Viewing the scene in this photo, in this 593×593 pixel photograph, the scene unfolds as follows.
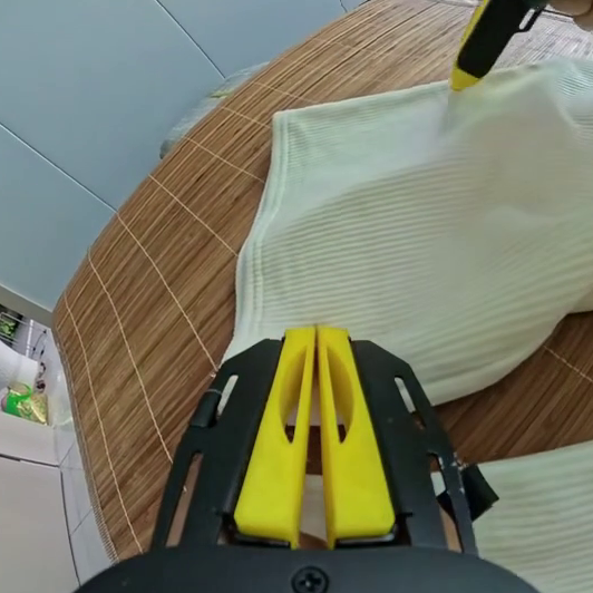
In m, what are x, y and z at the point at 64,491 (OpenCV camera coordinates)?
(-1.236, 0.957, 1.166)

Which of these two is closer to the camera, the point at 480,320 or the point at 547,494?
the point at 547,494

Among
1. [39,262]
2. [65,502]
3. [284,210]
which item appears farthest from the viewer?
[65,502]

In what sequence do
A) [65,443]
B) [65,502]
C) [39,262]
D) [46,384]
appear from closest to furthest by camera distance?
[39,262], [65,502], [65,443], [46,384]

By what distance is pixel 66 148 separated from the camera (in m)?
0.72

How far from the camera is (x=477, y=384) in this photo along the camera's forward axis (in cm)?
11.7

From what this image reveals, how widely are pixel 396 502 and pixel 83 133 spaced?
1.06 meters

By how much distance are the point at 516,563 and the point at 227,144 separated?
402 millimetres

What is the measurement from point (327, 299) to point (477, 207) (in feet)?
0.34

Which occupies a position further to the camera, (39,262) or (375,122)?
(39,262)

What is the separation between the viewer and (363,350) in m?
0.10

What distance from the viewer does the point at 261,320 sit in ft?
0.63

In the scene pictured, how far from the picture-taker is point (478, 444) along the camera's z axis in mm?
109

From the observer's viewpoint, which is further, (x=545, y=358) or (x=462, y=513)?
(x=545, y=358)

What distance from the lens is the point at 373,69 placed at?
28.8cm

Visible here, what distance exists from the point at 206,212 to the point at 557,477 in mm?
317

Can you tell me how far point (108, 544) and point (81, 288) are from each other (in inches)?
11.63

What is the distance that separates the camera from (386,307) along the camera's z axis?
0.532ft

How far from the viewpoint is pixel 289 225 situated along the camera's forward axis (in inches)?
8.42

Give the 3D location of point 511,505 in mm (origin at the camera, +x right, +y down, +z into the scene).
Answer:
(82, 77, 84)

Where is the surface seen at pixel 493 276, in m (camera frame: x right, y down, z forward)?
(0.092, -0.011, 0.131)

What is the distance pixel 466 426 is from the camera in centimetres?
11.5

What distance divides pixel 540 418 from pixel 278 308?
0.15 metres
